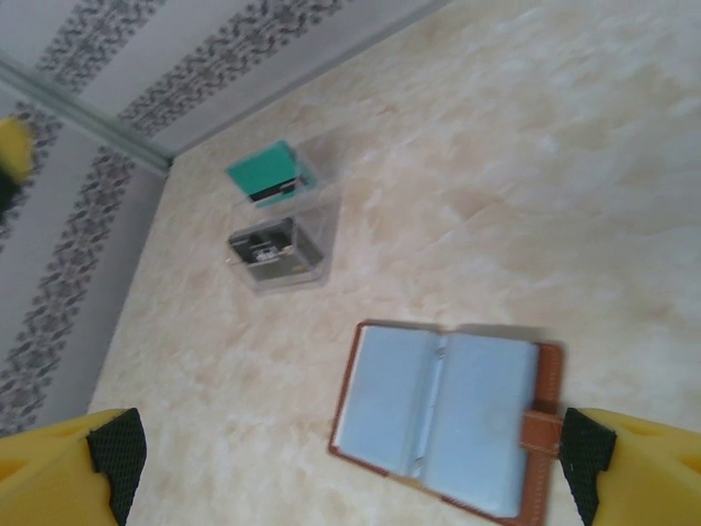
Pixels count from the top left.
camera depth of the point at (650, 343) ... 226 mm
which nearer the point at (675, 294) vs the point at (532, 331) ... The point at (675, 294)
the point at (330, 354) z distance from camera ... 370 mm
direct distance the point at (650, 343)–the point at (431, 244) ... 162 mm
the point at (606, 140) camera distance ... 282 mm
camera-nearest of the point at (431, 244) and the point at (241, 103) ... The point at (431, 244)
